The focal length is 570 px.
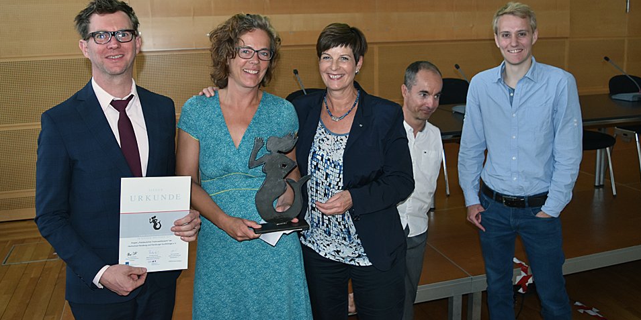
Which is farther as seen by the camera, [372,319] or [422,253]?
[422,253]

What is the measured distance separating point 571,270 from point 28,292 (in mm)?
3781

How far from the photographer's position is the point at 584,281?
4.22 m

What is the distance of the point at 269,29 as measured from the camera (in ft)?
7.03

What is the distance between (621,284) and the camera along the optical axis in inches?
164

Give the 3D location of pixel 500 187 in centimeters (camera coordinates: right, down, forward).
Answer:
(88, 13, 279)

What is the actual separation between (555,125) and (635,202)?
291 cm

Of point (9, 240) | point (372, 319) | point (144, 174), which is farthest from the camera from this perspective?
point (9, 240)

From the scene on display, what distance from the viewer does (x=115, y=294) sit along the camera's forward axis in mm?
1906

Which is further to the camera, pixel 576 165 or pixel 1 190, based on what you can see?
pixel 1 190

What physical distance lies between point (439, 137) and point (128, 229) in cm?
164

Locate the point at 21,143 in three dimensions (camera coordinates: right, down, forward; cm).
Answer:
(-295, -16, 562)

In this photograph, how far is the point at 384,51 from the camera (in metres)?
6.64

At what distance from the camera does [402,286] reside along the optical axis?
7.69 ft

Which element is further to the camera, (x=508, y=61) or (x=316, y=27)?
(x=316, y=27)

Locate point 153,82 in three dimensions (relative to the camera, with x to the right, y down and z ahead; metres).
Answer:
(-1.73, -0.80, 5.92)

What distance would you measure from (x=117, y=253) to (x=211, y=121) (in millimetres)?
576

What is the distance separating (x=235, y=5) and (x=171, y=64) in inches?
35.8

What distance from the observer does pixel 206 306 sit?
7.15 ft

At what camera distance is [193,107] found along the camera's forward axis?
2.14 meters

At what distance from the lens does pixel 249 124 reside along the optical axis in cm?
216

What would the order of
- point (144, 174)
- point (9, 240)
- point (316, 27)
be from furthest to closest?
1. point (316, 27)
2. point (9, 240)
3. point (144, 174)

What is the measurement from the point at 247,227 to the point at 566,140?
1548 millimetres
